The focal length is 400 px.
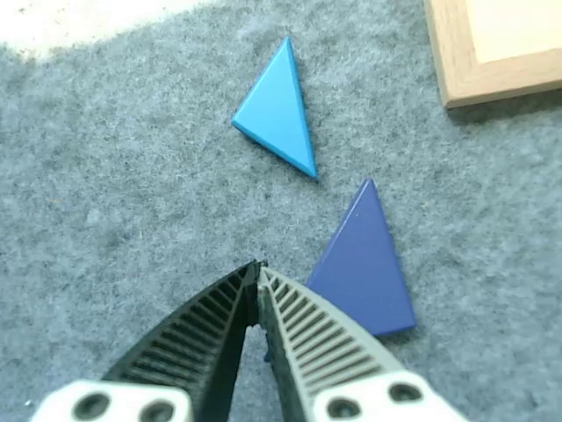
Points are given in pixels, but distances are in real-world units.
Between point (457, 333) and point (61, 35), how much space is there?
18.0cm

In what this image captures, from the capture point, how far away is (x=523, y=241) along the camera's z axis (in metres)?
0.120

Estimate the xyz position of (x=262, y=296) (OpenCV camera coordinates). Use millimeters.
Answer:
(-5, 25, 112)

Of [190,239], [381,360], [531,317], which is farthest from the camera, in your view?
[190,239]

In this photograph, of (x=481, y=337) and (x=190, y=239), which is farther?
(x=190, y=239)

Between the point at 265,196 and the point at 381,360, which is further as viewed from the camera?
the point at 265,196

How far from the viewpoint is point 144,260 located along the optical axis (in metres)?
0.144

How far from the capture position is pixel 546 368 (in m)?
0.116

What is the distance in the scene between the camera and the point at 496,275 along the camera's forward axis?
12.1 centimetres

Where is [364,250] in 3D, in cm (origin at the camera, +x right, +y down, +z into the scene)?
(2.5, 1.2, 12.0)

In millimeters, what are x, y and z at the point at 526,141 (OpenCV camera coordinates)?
(75, -21, 121)

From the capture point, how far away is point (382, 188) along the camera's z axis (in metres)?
0.129

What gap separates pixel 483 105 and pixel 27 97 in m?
0.168

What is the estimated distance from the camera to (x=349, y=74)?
0.133 meters

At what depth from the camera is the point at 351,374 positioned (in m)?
0.078

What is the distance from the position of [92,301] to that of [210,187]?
6.1 centimetres

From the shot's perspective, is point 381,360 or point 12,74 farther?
point 12,74

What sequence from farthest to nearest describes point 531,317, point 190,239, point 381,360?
point 190,239 > point 531,317 > point 381,360

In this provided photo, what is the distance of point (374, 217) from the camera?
120mm

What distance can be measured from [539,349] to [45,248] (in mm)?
172

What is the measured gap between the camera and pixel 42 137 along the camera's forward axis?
15.6cm

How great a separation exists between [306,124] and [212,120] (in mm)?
36

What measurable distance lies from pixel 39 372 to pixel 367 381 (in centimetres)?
13.5
